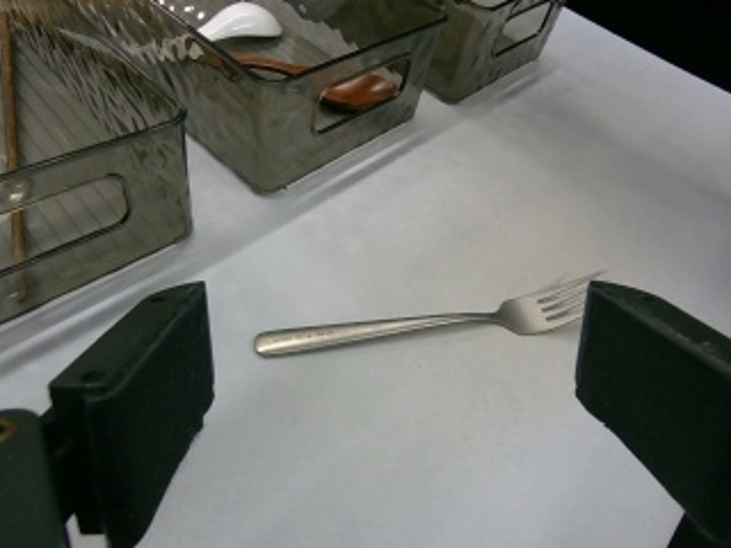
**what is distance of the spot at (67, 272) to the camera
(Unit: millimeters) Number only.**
220

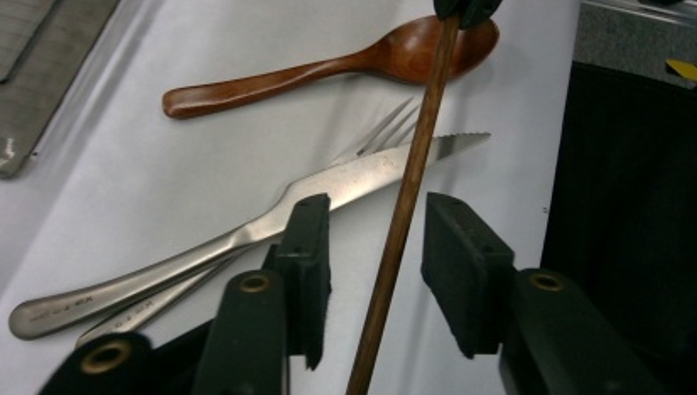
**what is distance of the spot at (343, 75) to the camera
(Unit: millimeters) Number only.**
207

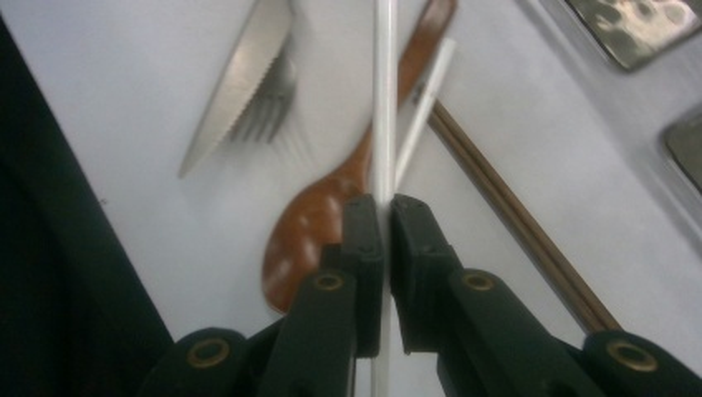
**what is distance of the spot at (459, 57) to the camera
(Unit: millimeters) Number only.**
193

